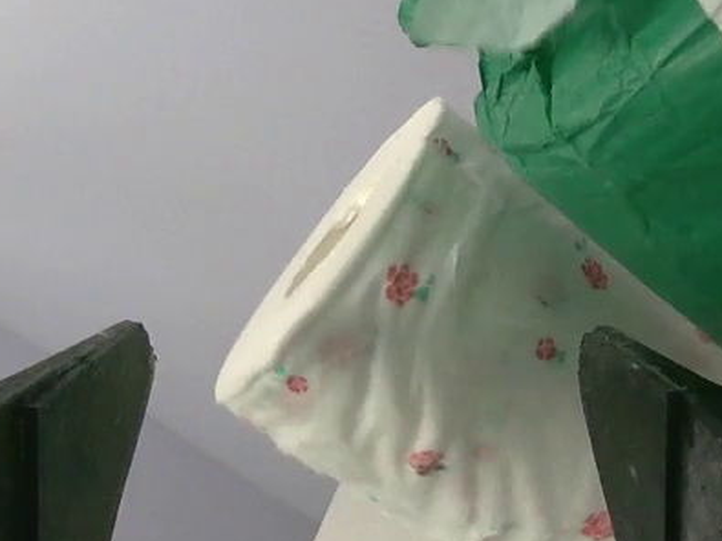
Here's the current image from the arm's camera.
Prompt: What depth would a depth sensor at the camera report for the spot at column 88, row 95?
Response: 43.7 cm

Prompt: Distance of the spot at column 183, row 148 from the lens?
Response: 44.3 cm

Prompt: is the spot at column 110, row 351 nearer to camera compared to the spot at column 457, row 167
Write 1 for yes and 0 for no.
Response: 1

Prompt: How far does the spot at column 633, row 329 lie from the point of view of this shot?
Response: 18.1 cm

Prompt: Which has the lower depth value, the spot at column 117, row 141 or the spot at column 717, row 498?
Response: The spot at column 717, row 498

